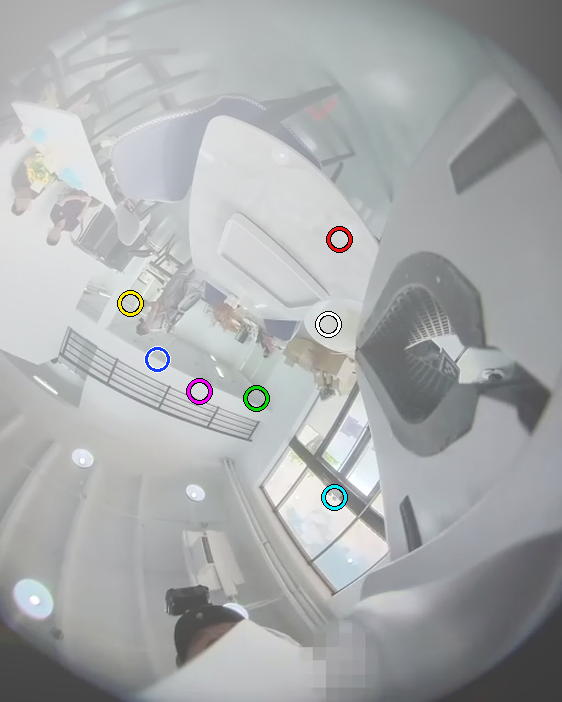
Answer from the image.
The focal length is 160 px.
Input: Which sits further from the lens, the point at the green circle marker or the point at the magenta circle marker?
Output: The point at the green circle marker
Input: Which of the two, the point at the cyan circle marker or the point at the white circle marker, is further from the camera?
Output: The point at the cyan circle marker
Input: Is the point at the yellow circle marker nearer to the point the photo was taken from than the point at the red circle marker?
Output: No
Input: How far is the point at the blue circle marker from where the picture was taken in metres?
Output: 3.60 m
